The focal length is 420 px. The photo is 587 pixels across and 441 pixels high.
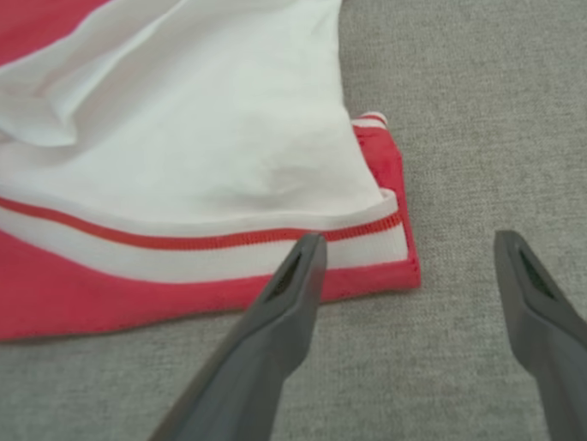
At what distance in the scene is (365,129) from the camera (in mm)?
138

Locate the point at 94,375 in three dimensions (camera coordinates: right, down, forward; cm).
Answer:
(-5.5, 4.4, 13.6)

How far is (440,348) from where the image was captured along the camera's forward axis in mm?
108

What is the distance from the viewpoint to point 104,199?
14.4cm

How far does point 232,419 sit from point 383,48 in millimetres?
158

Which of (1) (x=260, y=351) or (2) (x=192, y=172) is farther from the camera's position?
(2) (x=192, y=172)

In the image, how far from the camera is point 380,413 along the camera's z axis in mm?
106

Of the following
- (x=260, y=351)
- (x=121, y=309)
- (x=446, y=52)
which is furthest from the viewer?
(x=446, y=52)

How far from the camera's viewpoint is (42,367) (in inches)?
5.60

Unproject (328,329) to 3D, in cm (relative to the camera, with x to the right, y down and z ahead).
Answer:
(1.0, 3.1, 12.1)

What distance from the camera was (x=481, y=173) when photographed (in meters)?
0.13

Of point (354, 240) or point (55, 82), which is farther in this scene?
point (55, 82)

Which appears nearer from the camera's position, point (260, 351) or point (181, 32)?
point (260, 351)

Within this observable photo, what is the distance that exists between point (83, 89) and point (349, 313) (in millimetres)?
112

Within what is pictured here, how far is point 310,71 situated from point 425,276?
7.4 centimetres

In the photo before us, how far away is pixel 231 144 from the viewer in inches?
5.27

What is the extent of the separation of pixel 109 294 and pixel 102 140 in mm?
51

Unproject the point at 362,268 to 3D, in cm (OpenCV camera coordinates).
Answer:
(1.9, 1.4, 12.0)

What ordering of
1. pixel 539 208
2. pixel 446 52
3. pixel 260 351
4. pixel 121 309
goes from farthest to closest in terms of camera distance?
pixel 446 52, pixel 121 309, pixel 539 208, pixel 260 351

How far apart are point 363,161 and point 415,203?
0.082 ft

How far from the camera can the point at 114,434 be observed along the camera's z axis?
0.13m

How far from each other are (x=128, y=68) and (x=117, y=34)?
0.01 m

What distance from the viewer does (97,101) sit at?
15.3cm
